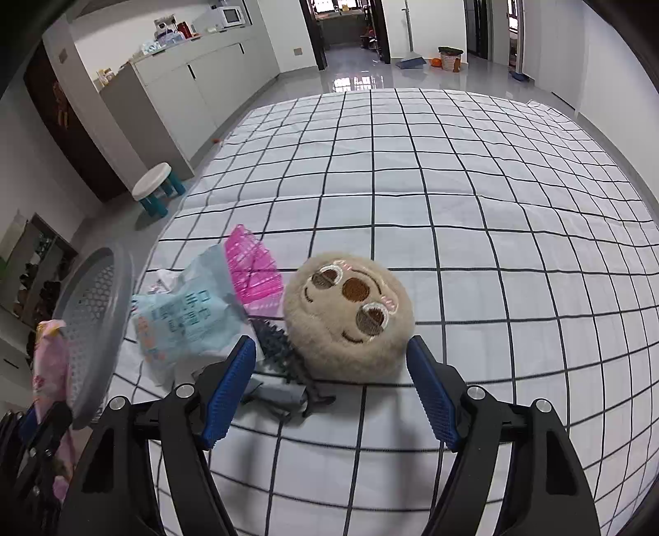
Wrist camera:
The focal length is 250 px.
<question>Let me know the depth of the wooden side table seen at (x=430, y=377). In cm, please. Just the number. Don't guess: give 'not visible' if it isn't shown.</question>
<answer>not visible</answer>
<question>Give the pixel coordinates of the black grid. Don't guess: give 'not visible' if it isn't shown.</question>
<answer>(x=453, y=185)</answer>
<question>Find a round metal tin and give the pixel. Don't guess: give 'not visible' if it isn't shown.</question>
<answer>not visible</answer>
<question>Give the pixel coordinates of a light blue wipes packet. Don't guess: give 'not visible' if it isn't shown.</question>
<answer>(x=185, y=317)</answer>
